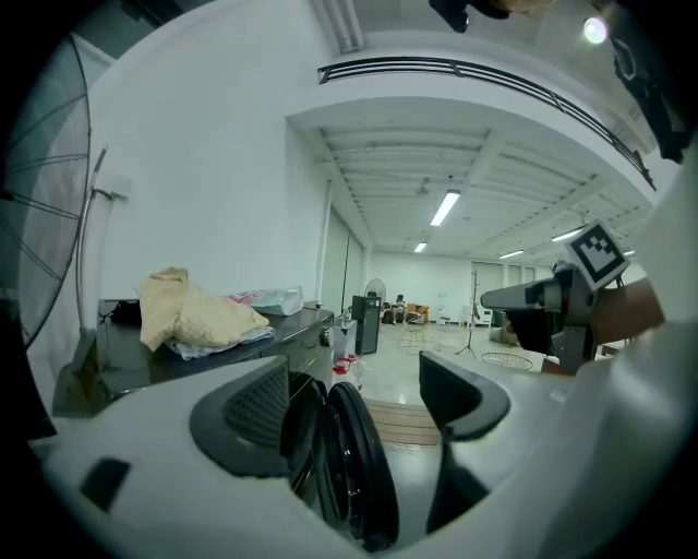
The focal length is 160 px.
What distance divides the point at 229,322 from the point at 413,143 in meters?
2.232

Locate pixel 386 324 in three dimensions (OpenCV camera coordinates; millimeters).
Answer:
(1037, 1463, 4972)

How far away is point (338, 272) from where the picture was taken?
3369 millimetres

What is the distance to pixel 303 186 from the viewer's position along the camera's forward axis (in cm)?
155.9

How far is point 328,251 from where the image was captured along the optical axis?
2803 millimetres

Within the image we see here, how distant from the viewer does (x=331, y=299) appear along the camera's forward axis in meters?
3.071

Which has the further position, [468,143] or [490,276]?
[490,276]

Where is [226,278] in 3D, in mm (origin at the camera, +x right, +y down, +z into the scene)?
(-763, 6, 848)

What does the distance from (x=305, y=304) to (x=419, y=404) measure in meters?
1.635

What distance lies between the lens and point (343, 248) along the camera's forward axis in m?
3.559

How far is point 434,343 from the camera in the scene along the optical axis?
3.354 meters

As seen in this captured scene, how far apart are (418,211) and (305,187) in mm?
2404

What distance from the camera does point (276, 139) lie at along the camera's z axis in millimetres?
1043

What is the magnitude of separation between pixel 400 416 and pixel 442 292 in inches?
171.10

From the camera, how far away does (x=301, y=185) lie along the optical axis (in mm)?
1516

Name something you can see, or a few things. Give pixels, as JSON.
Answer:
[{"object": "door", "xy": [353, 464]}]

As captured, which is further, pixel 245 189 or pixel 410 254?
pixel 410 254
